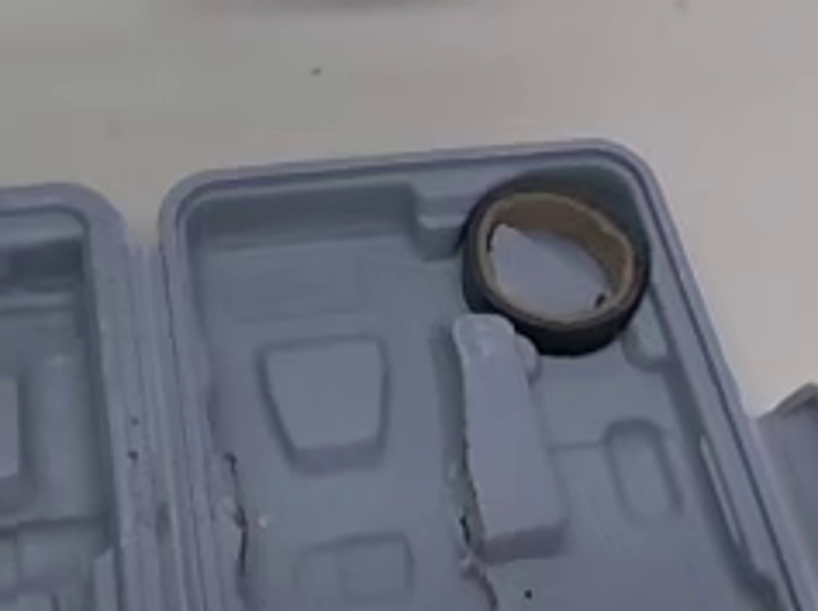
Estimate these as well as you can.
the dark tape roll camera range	33 cm
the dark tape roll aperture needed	4 cm
